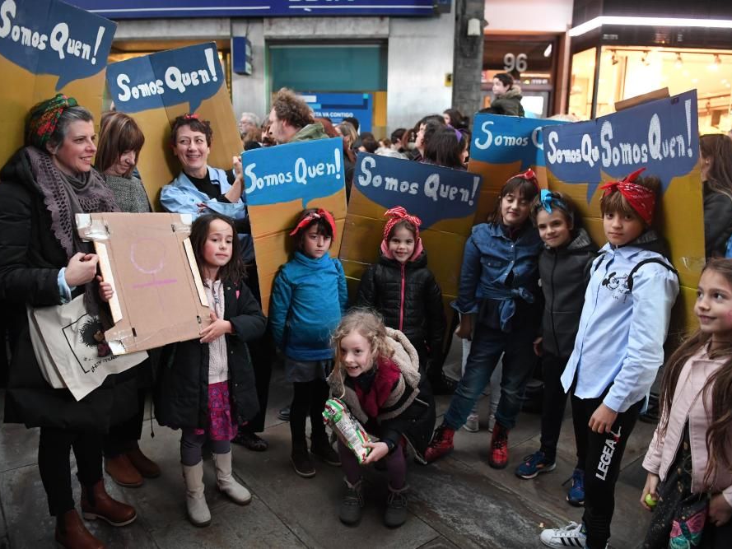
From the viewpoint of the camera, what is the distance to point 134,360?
7.43 ft

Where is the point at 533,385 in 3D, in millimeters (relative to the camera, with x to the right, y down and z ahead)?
(1290, 859, 4262)

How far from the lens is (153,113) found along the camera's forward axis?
3131 millimetres

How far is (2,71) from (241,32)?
30.3ft

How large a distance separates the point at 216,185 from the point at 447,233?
1459 millimetres

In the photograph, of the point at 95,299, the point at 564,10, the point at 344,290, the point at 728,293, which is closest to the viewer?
the point at 728,293

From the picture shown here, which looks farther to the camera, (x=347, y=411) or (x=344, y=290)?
(x=344, y=290)

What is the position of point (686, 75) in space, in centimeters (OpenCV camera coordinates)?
(594, -370, 1032)

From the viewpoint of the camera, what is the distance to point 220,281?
271cm

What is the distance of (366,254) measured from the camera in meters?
3.47

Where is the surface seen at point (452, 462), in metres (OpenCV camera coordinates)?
(0.53, 1.16, 3.39)

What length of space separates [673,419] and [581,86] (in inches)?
402

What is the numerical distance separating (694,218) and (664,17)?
992 centimetres

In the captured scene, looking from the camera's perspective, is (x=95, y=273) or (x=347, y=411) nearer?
(x=95, y=273)

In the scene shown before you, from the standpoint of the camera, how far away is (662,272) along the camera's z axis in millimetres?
2267

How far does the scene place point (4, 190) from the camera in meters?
2.02

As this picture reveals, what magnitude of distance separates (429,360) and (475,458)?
29.9 inches

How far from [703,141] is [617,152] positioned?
999 mm

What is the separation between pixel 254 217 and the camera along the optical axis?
9.91 ft

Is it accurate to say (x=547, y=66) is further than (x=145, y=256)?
Yes

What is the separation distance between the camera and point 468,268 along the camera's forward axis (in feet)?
10.9

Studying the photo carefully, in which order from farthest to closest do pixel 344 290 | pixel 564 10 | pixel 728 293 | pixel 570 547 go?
pixel 564 10, pixel 344 290, pixel 570 547, pixel 728 293

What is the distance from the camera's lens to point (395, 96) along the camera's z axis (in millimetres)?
10417
